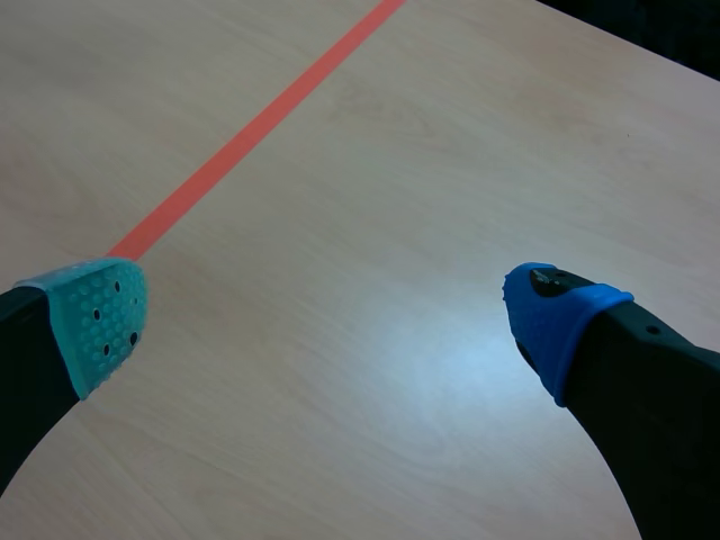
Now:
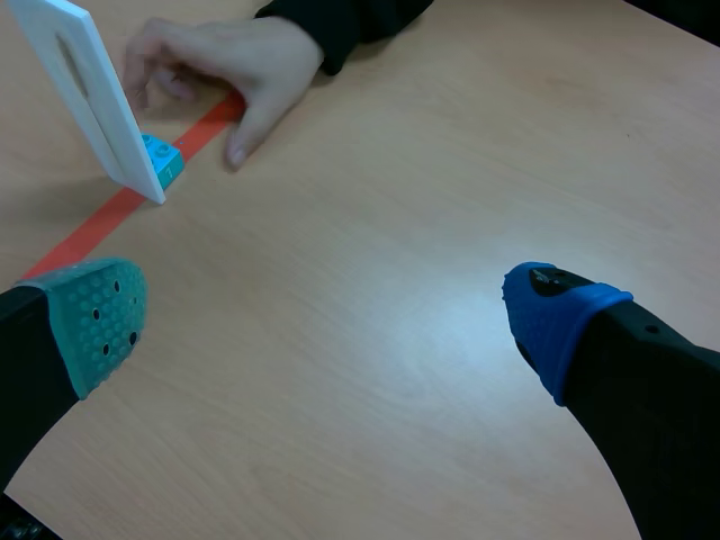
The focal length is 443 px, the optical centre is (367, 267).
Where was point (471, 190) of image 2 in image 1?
[482, 230]
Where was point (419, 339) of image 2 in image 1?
[436, 389]
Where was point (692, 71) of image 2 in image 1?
[693, 105]
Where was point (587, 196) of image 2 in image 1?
[600, 232]
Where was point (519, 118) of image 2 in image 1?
[526, 155]
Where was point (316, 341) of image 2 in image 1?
[328, 394]
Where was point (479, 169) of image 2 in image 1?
[489, 208]
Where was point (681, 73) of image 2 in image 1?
[682, 107]
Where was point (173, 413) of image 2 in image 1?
[177, 479]
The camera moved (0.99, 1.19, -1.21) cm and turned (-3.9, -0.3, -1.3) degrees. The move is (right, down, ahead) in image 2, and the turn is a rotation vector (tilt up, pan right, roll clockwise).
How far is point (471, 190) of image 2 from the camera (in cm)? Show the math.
In image 1: (482, 230)
Lens distortion: small
Without the rotation = (482, 230) rotated by (3.9, 0.3, 1.3) degrees = (487, 202)
Shift in x = 487 - 471 = 16 px
Pixels from centre = 487 - 367 = 120 px
Depth = (focal length * move right - pixels from centre * move ahead) / shift = (443 * 0.99 - 120 * (-1.21)) / 16 = (438.57 - (-145.2)) / 16 = 583.77 / 16 = 36.5 cm
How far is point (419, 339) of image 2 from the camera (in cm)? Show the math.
In image 1: (436, 389)
Lens distortion: small
Without the rotation = (436, 389) rotated by (3.9, 0.3, 1.3) degrees = (435, 359)
Shift in y = 359 - 339 = 20 px
Pixels from centre = 359 - 267 = 92 px
Depth = (focal length * move down - pixels from centre * move ahead) / shift = (443 * 1.19 - 92 * (-1.21)) / 20 = (527.17 - (-111.32)) / 20 = 638.49 / 20 = 31.9 cm
